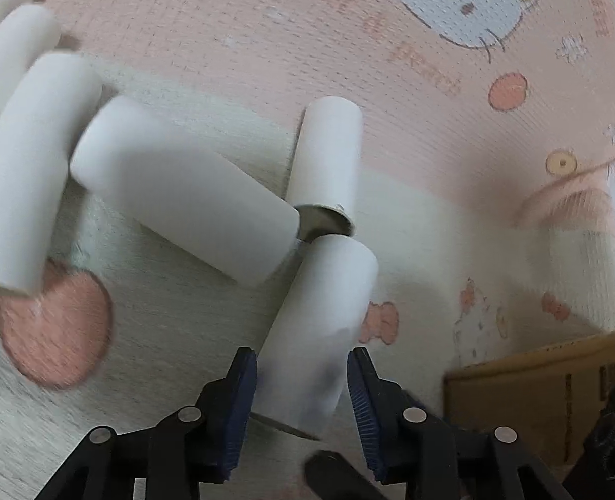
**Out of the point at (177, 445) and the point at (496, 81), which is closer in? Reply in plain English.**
The closer one is the point at (177, 445).

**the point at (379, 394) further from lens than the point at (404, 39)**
no

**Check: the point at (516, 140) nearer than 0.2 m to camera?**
no

